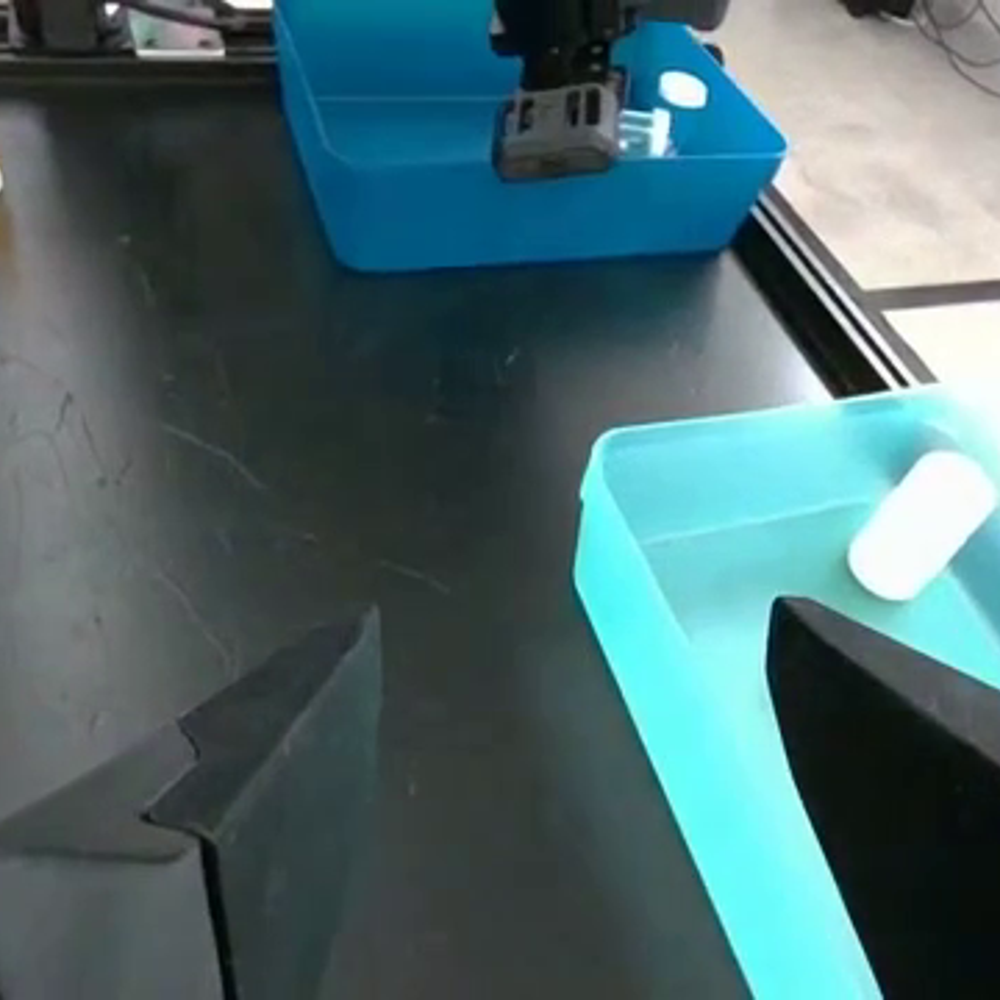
### To reach the teal bin seen at (726, 498), which way would the white bottle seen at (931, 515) need to slide across the image, right or left?
left

### Does the white bottle measure under 46 mm across? Yes or no?
Yes

